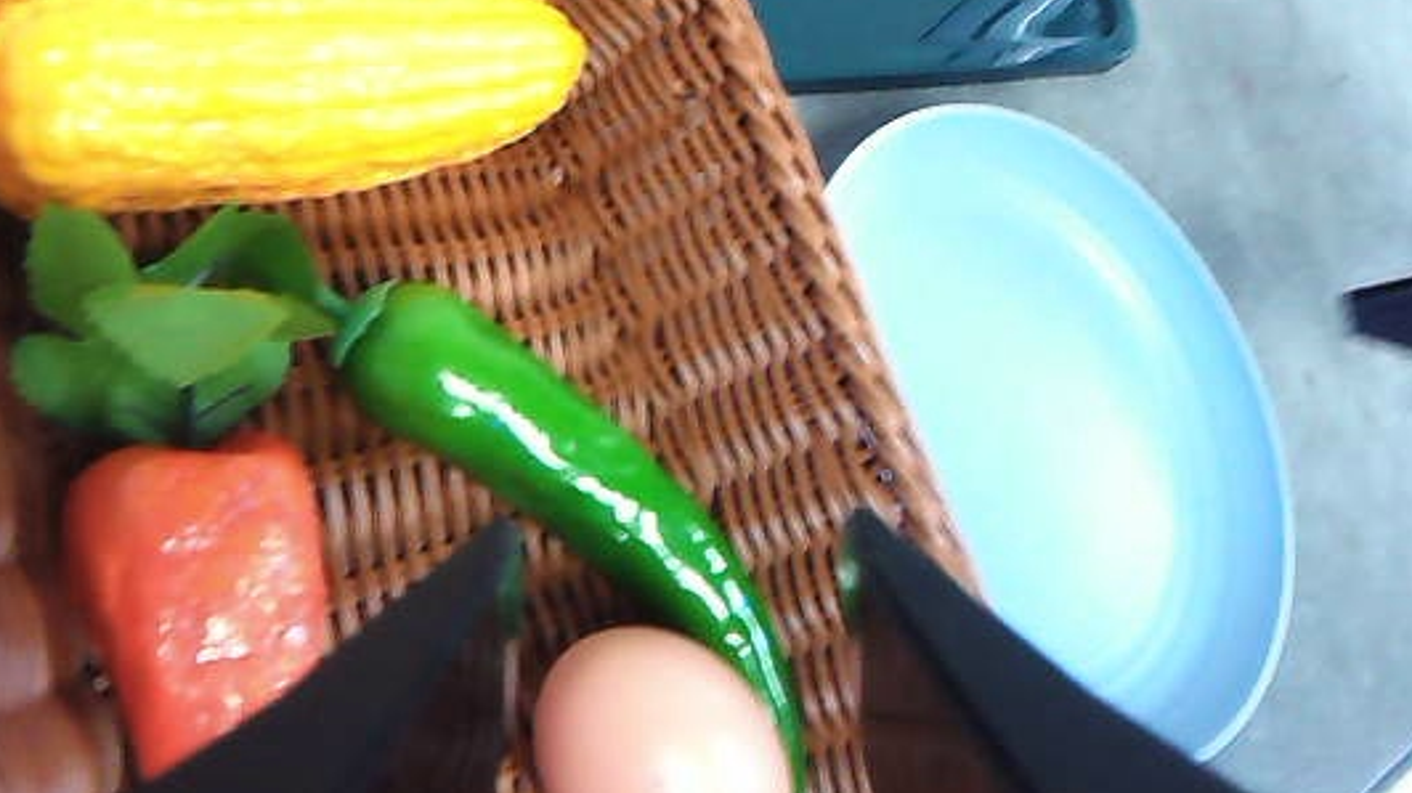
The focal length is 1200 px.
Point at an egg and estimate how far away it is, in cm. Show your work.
Location: (659, 759)
Edge pixels: (534, 759), (786, 759)
Span in pixels = 786 - 534 = 252 px
Real span ≈ 5.1 cm
Distance from the camera = focal length · real span / span in pixels = 1200 · 5.1 / 252 = 24.3 cm
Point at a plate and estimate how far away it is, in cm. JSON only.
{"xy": [1062, 338], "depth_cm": 41.4}
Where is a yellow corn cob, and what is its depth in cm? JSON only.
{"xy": [200, 86], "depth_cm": 21.8}
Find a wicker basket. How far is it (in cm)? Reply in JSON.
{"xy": [648, 237], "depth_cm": 30.3}
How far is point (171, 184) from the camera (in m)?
0.222
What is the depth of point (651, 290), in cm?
30.2
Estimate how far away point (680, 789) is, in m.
0.228
